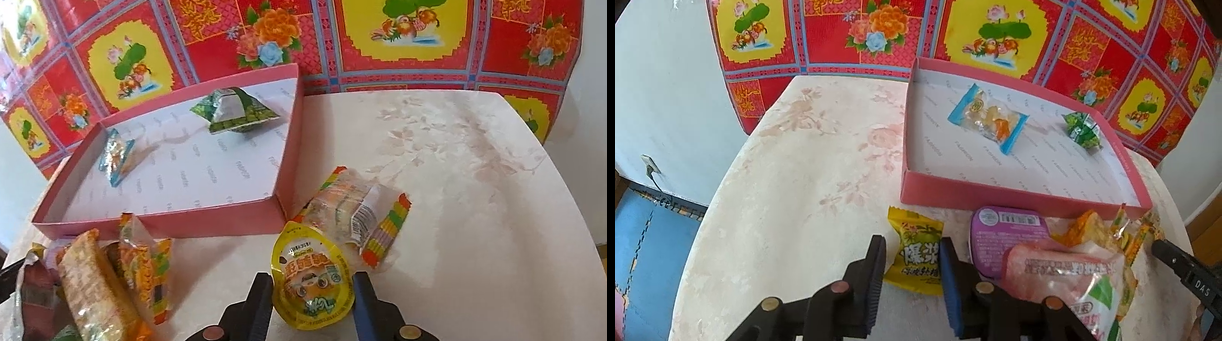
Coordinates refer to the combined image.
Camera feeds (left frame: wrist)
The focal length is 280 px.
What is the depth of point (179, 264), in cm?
15.9
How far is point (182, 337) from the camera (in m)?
0.128
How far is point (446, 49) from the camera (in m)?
0.212
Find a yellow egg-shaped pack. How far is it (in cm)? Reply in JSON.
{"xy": [313, 287], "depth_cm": 11.1}
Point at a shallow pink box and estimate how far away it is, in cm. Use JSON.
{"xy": [164, 221], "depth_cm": 15.3}
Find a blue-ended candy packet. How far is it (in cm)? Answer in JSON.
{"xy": [116, 158], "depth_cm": 22.9}
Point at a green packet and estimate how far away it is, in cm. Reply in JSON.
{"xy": [234, 110], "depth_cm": 20.5}
